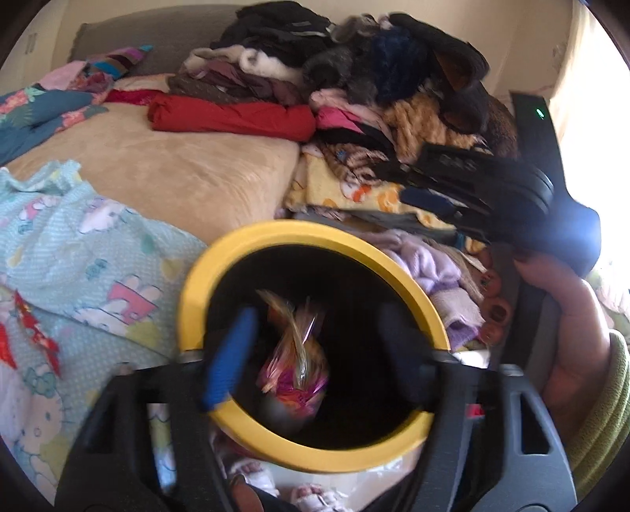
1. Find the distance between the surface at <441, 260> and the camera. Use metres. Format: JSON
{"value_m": 0.559}
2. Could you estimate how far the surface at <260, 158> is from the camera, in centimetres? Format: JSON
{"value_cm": 52.2}
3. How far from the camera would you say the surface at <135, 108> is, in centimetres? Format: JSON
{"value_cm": 65.3}
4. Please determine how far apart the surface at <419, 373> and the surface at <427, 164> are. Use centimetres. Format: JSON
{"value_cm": 11.7}
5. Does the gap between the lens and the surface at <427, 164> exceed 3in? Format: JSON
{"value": true}
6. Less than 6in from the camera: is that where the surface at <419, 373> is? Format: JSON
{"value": true}
